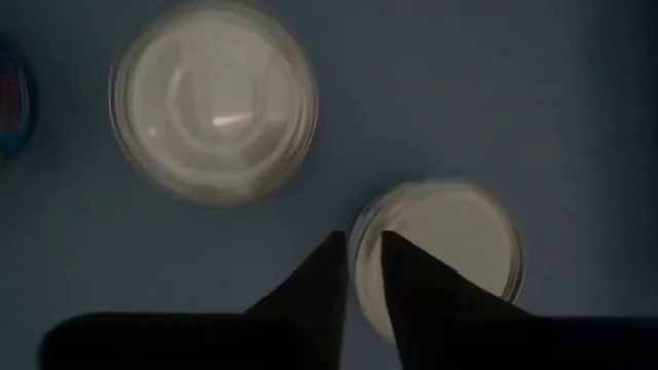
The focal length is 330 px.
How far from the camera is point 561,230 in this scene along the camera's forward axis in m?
0.200

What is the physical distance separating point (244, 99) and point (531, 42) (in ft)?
0.535

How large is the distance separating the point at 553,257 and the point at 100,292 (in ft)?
0.846

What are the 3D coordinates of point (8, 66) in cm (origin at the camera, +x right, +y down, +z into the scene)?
(-14.1, -5.3, 14.5)

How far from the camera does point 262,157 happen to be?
0.148 meters

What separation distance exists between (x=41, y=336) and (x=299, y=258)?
0.454 feet

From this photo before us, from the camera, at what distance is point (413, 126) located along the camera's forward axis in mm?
184

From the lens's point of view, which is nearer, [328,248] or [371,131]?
[328,248]

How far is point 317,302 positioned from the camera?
2.40 inches

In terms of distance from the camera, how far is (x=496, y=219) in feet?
0.531

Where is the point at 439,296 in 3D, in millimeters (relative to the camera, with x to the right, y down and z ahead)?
(20, 21, 63)

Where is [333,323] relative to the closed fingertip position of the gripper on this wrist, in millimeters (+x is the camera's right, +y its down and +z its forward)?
(-10, 8, -45)

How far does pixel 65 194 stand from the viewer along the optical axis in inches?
6.55

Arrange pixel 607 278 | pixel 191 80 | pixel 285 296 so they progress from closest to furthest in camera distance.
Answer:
pixel 285 296
pixel 191 80
pixel 607 278

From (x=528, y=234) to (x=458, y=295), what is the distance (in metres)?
0.164

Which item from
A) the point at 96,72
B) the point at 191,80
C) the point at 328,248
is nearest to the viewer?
the point at 328,248

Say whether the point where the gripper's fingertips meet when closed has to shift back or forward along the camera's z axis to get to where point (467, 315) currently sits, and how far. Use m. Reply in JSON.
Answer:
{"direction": "back", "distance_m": 0.053}

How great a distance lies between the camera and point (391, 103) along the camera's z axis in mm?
182

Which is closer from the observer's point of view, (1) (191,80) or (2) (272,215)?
(1) (191,80)

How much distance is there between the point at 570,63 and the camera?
191mm

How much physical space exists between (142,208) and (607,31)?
0.278 metres

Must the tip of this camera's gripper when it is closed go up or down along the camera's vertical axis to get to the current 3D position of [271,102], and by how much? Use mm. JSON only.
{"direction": "up", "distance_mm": 56}

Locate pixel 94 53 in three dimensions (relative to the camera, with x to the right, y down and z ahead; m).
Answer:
(-0.117, -0.066, 0.162)

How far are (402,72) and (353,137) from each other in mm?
44

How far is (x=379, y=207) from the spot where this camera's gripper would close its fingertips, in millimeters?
72

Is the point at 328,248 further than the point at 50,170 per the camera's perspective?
No

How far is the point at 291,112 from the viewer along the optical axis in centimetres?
14.6
